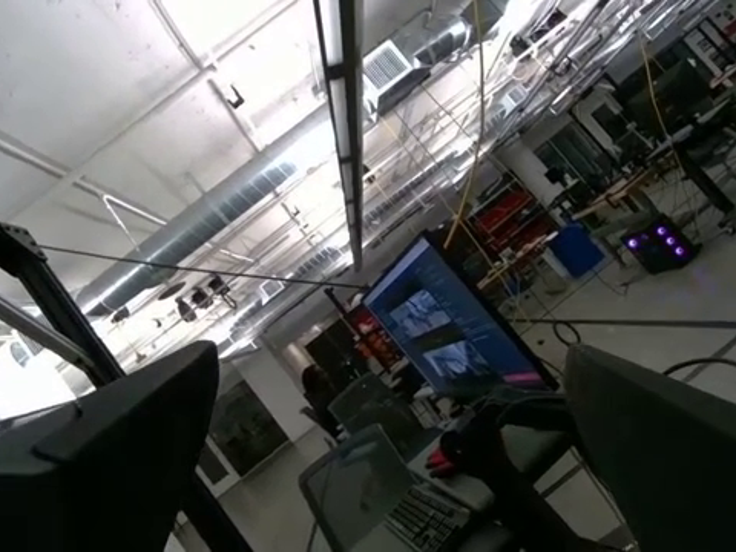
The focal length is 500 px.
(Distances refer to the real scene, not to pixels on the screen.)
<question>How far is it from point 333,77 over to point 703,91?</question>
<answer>370 cm</answer>
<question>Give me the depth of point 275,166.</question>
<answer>375 cm</answer>
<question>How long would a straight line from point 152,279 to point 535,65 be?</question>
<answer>427 cm</answer>
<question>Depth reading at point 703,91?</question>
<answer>432 cm</answer>
